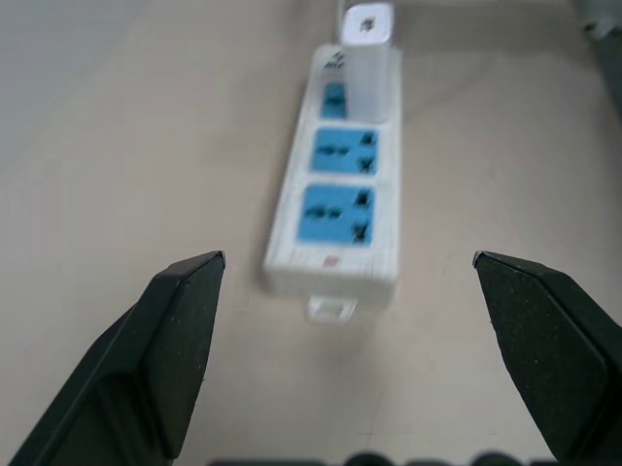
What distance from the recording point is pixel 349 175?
0.655ft

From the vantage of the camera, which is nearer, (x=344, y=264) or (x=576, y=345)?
(x=576, y=345)

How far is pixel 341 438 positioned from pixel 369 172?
128 millimetres

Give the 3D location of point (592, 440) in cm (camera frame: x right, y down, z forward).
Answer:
(4.7, 3.4, 6.3)

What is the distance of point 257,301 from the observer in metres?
0.21

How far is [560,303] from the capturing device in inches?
2.77

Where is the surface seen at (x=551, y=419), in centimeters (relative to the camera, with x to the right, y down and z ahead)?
(4.6, 3.5, 7.2)

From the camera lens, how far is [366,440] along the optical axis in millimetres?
168

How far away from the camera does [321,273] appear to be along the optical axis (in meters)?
0.17

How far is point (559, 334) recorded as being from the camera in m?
0.07

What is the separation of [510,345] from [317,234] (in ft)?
0.35

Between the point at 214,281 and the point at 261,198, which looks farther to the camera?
the point at 261,198

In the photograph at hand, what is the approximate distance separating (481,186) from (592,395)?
0.19 m

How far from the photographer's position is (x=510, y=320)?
0.09m

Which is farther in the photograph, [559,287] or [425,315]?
[425,315]

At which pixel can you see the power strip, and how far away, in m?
[335,218], 0.187 m

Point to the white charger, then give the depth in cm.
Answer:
(369, 58), 18.8 cm

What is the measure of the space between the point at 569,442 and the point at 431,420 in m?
0.11

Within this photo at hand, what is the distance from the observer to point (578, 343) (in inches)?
2.54
